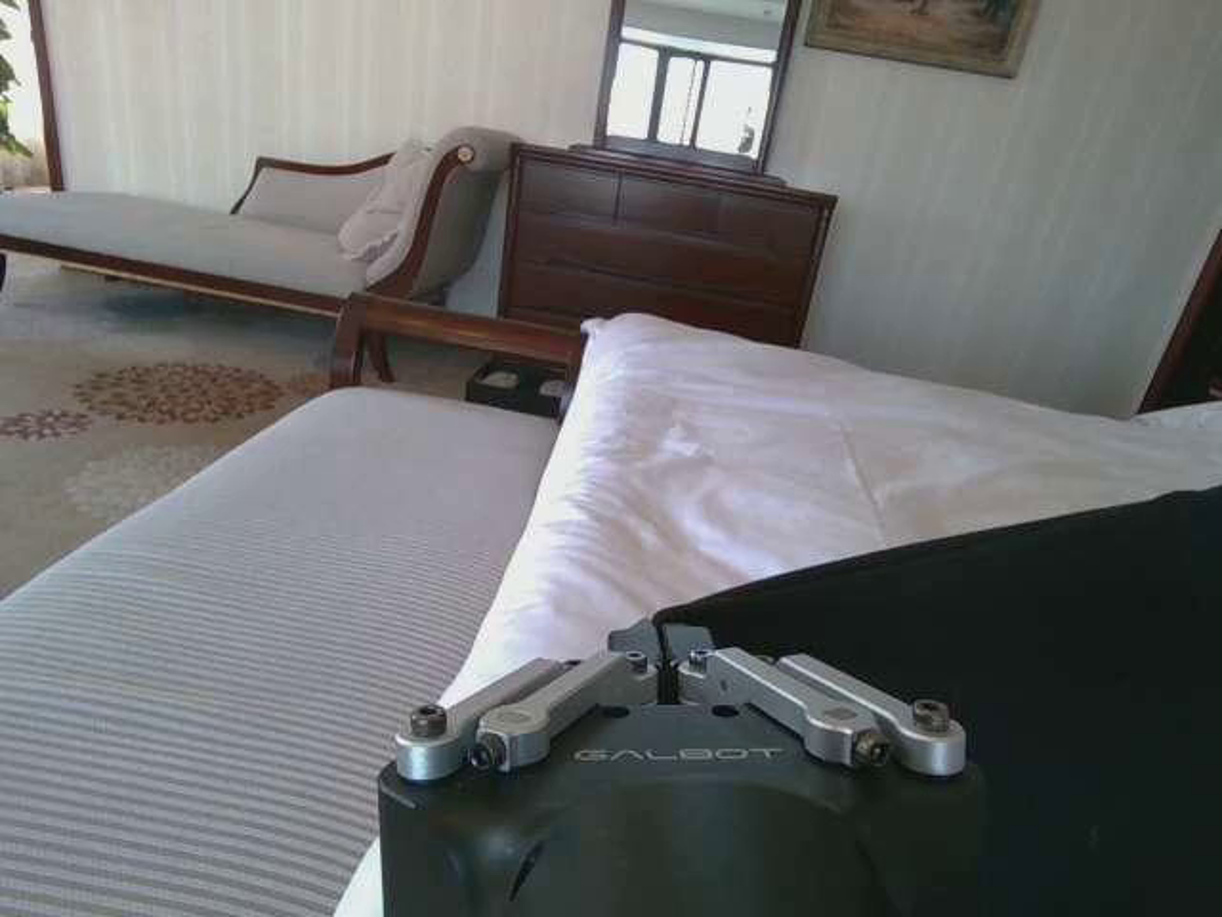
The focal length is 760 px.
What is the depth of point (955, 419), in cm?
110.2
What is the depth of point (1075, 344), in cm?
321.5
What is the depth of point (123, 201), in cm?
309.9
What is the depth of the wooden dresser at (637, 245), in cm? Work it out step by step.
Physical size ≈ 114.9 cm
Opposite edges: (508, 230), (817, 266)
Apparent size = √((817 - 508)² + (266 - 230)²) = 311 px
Distance from the camera = focal length × physical size / apparent size = 760 × 114.9 / 311 = 280.8 cm
